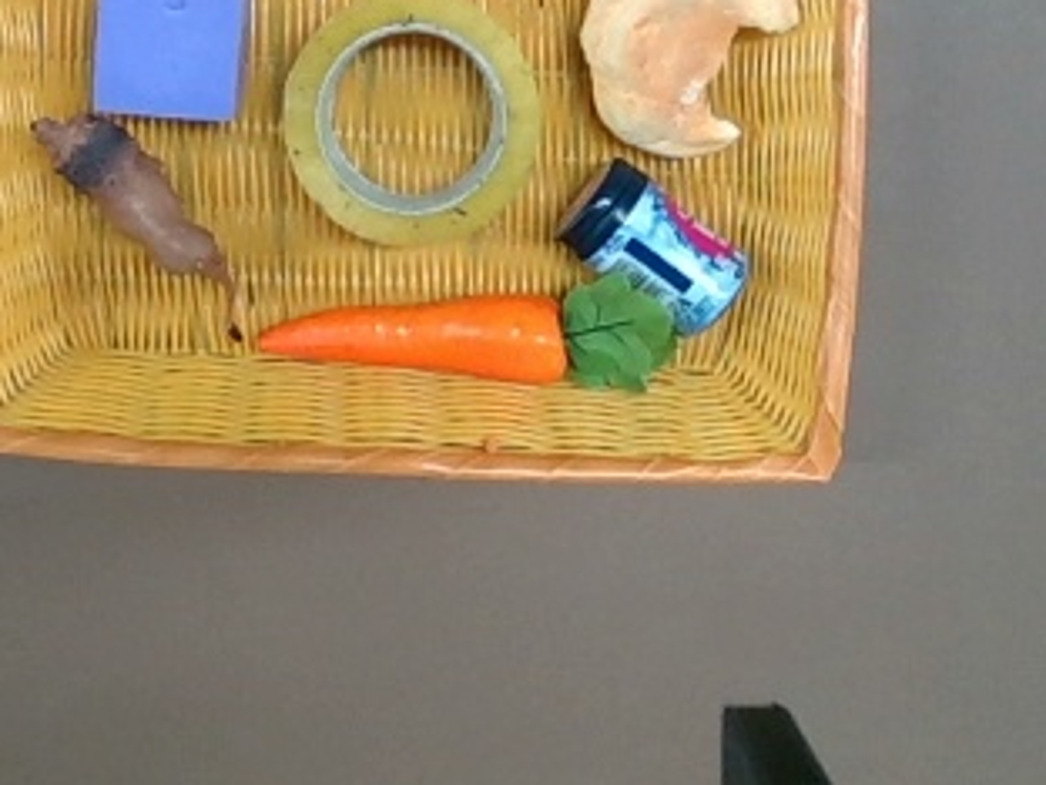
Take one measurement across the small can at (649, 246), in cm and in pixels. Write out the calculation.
True span ≈ 8.0 cm
Endpoints: (584, 196), (727, 307)
Span in pixels = √((727 - 584)² + (307 - 196)²) = 181 px
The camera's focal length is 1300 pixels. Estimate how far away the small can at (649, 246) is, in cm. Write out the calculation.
Distance from the camera = focal length · true span / span in pixels = 1300 · 8.0 / 181 = 57.5 cm
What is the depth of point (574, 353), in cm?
59.4
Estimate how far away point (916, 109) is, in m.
0.611
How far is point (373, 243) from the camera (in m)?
0.617
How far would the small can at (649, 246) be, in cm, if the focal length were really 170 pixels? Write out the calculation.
Distance from the camera = focal length · true span / span in pixels = 170 · 8.0 / 181 = 7.5 cm
